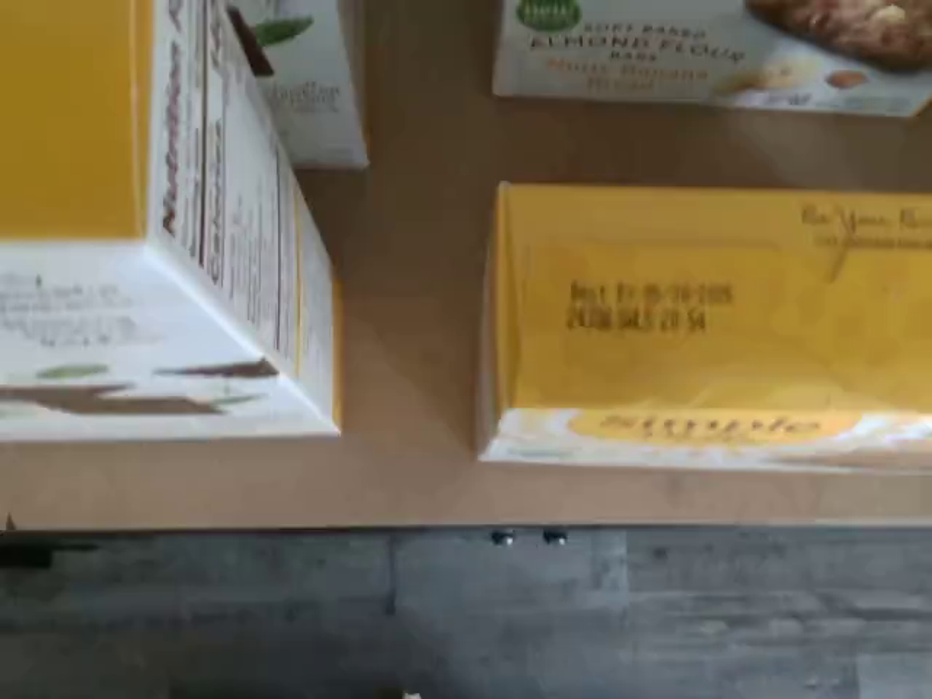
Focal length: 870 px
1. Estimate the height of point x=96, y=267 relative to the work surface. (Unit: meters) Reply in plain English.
It's 0.187 metres up.
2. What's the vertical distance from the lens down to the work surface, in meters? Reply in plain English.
The camera is at 0.293 metres.
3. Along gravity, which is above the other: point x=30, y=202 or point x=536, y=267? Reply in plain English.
Point x=30, y=202 is higher.
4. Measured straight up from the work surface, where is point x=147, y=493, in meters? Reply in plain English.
It's 0.000 metres up.
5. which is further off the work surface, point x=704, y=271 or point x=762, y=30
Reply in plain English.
It's point x=704, y=271.
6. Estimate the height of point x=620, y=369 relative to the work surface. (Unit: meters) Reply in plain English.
Its height is 0.134 metres.
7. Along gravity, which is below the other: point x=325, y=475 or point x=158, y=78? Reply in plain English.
It's point x=325, y=475.
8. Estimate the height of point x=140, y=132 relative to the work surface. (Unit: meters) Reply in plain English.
Its height is 0.197 metres.
